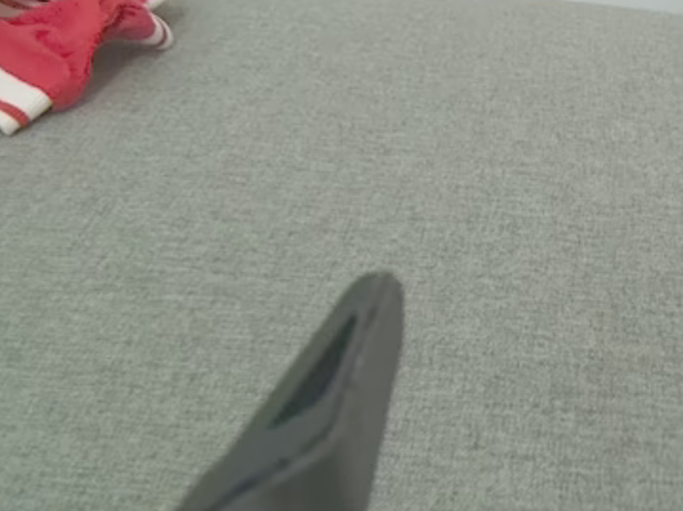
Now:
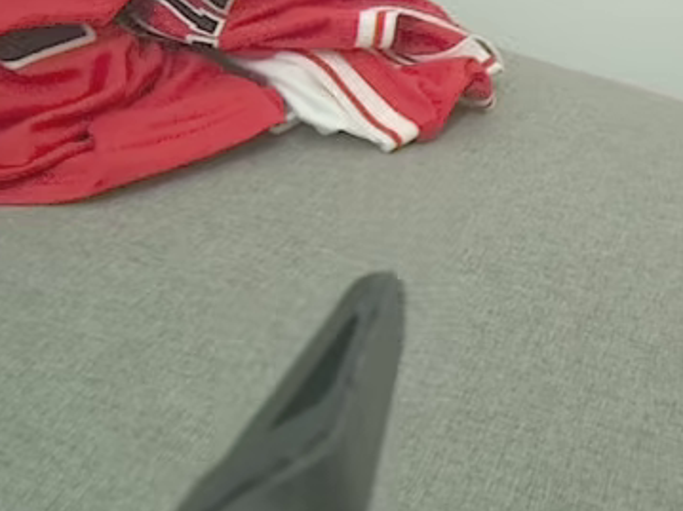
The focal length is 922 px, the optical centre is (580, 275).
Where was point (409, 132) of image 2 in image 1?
[37, 102]
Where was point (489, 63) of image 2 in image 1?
out of view
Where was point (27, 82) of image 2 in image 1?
out of view
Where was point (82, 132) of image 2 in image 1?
out of view
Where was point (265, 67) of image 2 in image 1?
out of view
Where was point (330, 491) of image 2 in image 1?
on the gripper
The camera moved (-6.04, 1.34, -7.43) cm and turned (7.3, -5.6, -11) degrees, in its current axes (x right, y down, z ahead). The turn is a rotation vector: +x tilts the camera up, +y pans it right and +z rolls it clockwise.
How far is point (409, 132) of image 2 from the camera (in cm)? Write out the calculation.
Same point in image 1: (37, 102)
Lens distortion: too large to triangulate
Estimated depth ≈ 37.8 cm
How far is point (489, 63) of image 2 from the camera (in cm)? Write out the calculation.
Same point in image 1: out of view, so can't triangulate
Estimated depth ≈ 44.8 cm
